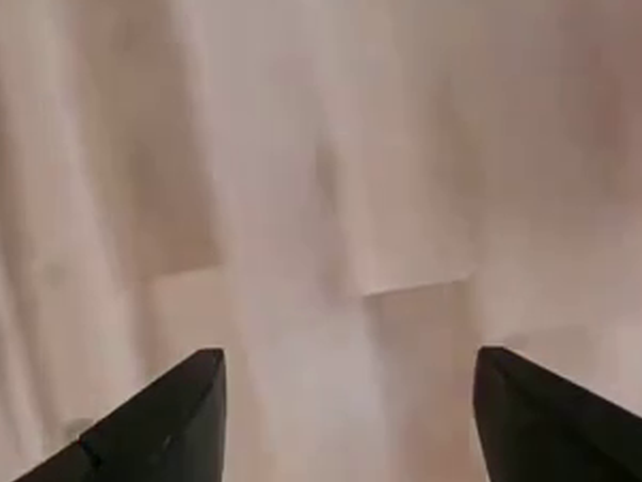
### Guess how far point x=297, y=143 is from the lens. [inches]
It's roughly 9.2 inches from the lens.

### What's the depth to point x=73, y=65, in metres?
About 0.243 metres from the camera.

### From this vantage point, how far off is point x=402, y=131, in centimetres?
Point x=402, y=131 sits about 22.9 centimetres away.

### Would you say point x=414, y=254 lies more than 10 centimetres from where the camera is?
Yes.

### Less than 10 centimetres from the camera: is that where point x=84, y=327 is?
No.

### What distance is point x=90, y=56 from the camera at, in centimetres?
The camera is 24.1 centimetres from point x=90, y=56.

